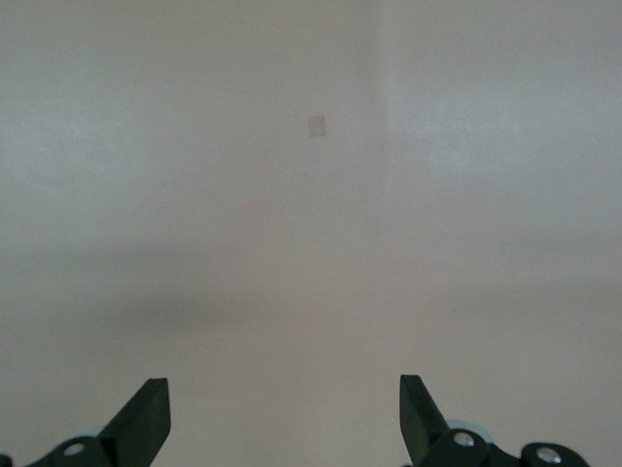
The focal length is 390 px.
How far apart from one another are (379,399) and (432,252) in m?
0.25

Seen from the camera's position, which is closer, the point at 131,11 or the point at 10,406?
the point at 131,11

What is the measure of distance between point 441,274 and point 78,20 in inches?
24.44

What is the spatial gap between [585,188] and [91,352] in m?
0.79

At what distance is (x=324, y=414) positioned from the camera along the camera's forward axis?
0.62m

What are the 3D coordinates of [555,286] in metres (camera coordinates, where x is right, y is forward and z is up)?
(0.380, 0.600, -0.083)

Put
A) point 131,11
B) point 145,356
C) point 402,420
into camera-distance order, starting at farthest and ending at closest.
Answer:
point 145,356 → point 131,11 → point 402,420

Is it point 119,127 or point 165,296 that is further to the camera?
point 165,296

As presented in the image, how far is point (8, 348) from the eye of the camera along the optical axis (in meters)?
0.59

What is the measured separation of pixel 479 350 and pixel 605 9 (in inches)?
20.37

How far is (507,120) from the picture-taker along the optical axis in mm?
558

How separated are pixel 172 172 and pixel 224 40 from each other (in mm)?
195

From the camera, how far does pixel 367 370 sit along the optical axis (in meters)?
0.61

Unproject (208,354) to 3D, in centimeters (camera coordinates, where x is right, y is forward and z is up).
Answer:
(-15.9, 60.2, -18.7)

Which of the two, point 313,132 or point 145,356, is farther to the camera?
point 145,356

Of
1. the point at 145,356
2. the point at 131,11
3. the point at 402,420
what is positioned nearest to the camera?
the point at 402,420

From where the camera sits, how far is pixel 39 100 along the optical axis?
21.09 inches

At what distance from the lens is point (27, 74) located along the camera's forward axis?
530 mm

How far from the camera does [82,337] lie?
0.59 meters

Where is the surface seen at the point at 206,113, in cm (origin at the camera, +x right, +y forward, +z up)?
(-14.6, 54.5, 16.7)

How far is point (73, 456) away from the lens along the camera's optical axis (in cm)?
10.0

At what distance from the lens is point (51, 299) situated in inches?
22.83

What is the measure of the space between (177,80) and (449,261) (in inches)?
18.51
